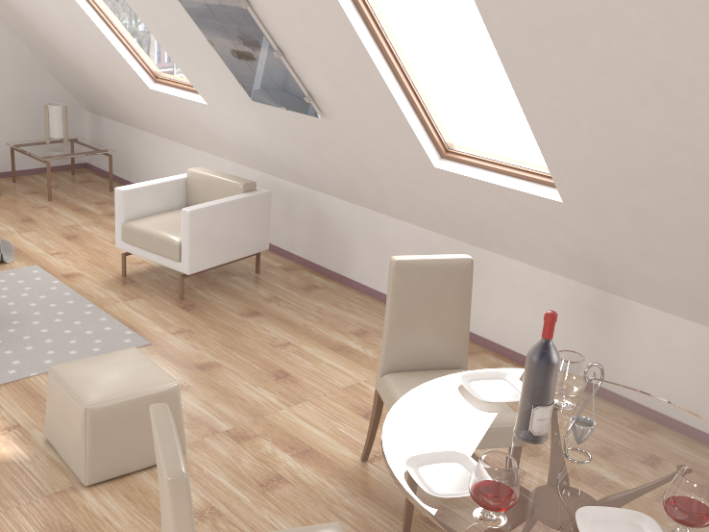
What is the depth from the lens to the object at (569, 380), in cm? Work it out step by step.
Opposite edges: (573, 350), (567, 409)
Actual size parallel to the image plane: about 20.3 cm
Size in the image = sqrt((573 - 567)^2 + (409 - 350)^2) = 59 px
Focal length: about 850 px
Distance = focal length * actual size / size in the image = 850 * 20.3 / 59 = 292.5 cm
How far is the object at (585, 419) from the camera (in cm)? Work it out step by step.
Opposite edges: (590, 363), (575, 463)
Actual size parallel to the image plane: about 30.8 cm
Size in the image = sqrt((590 - 575)^2 + (463 - 363)^2) = 101 px
Distance = focal length * actual size / size in the image = 850 * 30.8 / 101 = 259.2 cm
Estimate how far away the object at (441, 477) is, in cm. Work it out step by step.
Opposite edges: (405, 464), (476, 464)
Actual size parallel to the image plane: about 20.6 cm
Size in the image = 476 - 405 = 71 px
Distance = focal length * actual size / size in the image = 850 * 20.6 / 71 = 246.6 cm
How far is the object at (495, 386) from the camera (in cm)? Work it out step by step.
Opposite edges: (462, 383), (521, 383)
Actual size parallel to the image plane: about 21.1 cm
Size in the image = 521 - 462 = 59 px
Distance = focal length * actual size / size in the image = 850 * 21.1 / 59 = 304.0 cm
